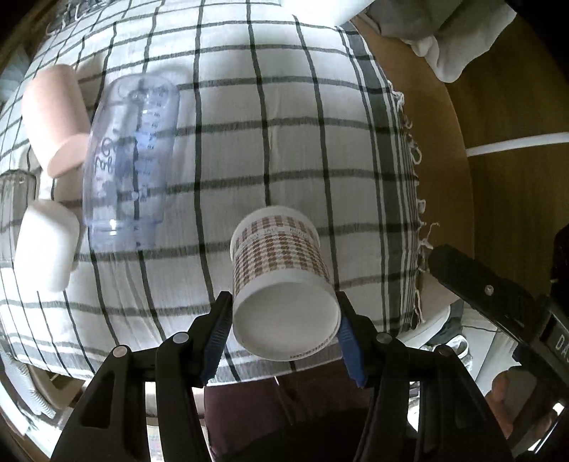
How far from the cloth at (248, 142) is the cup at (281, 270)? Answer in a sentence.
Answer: distance from the cup at (281, 270) to the cloth at (248, 142) is roughly 0.132 m
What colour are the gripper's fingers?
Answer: Black
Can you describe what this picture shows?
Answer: A black gripper reaches over a table around a white item with a brown checked pattern, with a clear tumbler and some other rounded items to the left.
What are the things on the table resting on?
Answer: They are on a white cloth with a dark checked pattern and a fringed edge.
